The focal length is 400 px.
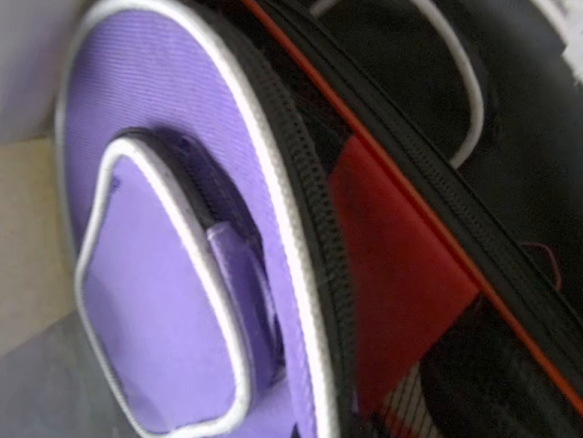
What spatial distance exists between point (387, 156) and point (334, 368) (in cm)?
6.0

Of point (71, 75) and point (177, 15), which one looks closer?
point (177, 15)

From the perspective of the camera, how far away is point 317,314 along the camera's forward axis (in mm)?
73

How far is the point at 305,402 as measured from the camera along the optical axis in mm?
76

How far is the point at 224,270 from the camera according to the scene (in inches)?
4.23

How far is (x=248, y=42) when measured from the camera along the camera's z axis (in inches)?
3.67

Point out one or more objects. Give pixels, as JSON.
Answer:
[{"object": "black cover", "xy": [519, 90]}]

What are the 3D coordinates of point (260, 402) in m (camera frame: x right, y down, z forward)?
(-0.009, 0.051, 0.121)

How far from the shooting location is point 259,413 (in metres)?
0.124

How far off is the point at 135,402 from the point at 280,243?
143mm

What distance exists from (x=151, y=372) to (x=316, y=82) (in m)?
0.121

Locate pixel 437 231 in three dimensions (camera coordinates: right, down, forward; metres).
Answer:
(0.039, 0.003, 0.105)

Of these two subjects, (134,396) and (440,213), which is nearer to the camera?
(440,213)

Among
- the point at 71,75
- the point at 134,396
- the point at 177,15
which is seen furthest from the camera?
the point at 134,396

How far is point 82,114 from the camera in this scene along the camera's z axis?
13.8cm

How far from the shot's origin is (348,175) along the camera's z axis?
0.378 feet

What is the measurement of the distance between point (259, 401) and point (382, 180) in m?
0.070

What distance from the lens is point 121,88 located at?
11.9cm
